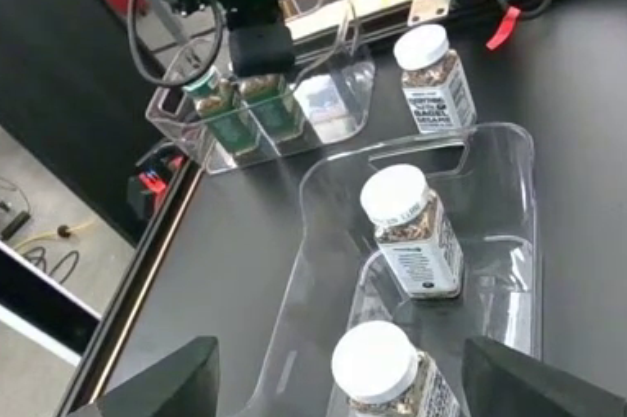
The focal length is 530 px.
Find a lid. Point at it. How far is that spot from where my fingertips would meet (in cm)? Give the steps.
Where the fingertips would meet: at (343, 357), depth ≈ 11.0 cm
Lid: at (375, 352), depth ≈ 28.7 cm
Forward = object depth − fingertip depth = 28.7 − 11.0 = 17.7 cm
Right of the fingertips ≈ 3.4 cm
Down from the fingertips ≈ 2.8 cm
Total distance = √(forward² + right² + down²) = √(17.7² + 3.4² + 2.8²) = 18.2 cm
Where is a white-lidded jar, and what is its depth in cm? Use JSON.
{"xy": [390, 380], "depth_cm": 27.5}
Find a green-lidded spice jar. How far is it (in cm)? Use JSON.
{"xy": [269, 98], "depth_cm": 59.4}
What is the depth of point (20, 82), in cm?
155.3
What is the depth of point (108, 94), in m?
1.78
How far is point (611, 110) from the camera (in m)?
0.45
